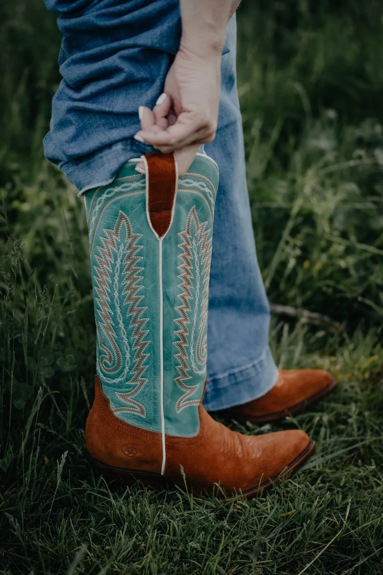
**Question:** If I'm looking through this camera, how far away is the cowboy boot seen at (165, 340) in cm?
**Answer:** roughly 86.3 centimetres

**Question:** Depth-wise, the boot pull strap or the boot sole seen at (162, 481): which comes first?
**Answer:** the boot pull strap

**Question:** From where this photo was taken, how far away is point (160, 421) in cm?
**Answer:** roughly 89.4 centimetres

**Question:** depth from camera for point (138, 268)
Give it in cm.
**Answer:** roughly 82.5 centimetres

